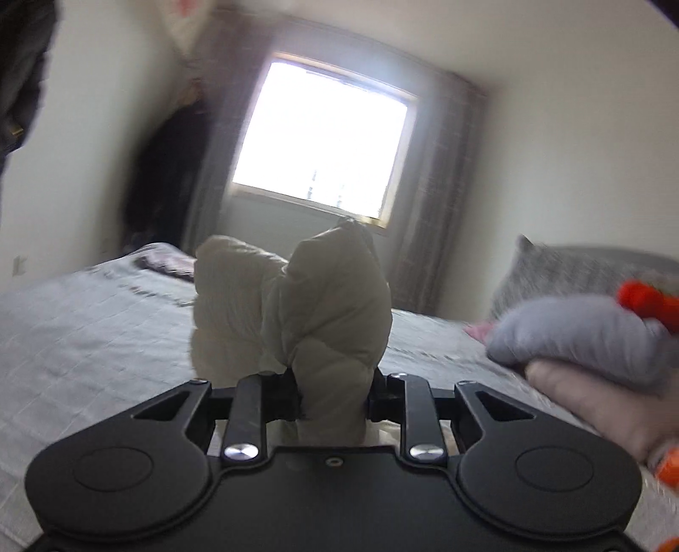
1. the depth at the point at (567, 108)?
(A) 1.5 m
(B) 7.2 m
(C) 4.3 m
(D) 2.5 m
A
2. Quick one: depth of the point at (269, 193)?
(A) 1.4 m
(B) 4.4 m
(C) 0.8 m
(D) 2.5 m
D
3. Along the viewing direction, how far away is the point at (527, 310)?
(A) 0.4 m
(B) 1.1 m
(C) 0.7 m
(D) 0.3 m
B
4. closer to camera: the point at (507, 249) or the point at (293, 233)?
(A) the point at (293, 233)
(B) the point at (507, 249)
B
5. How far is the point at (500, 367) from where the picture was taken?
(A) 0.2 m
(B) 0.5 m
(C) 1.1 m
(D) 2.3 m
C
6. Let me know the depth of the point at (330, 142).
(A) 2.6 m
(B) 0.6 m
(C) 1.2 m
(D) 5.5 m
A
